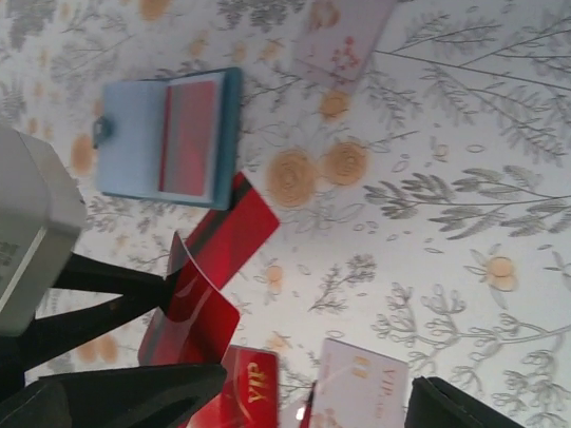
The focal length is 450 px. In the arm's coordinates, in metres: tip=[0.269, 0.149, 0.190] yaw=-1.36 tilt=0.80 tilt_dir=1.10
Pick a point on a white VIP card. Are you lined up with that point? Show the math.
White VIP card: pixel (357, 423)
Spot straight below the gripper: (465, 311)
Error right in the picture ≈ -0.061 m
Error up in the picture ≈ -0.072 m
Picture right, in the arm's axes = (cos(yaw), sin(yaw)) = (cos(-1.36), sin(-1.36)) = (0.209, -0.978)
Picture up, in the arm's axes = (-sin(yaw), cos(yaw)) = (0.978, 0.209)
Move = error right × picture right + error up × picture up = -0.061 × (0.209, -0.978) + (-0.072) × (0.978, 0.209) = (-0.083, 0.045) m
New position = tip + move = (0.269, 0.149) + (-0.083, 0.045) = (0.186, 0.194) m
Distance to move = √((-0.083)² + 0.045²) = 0.094 m
Lined up (within 0.02 m)? 0.094 ≥ 0.02, so no
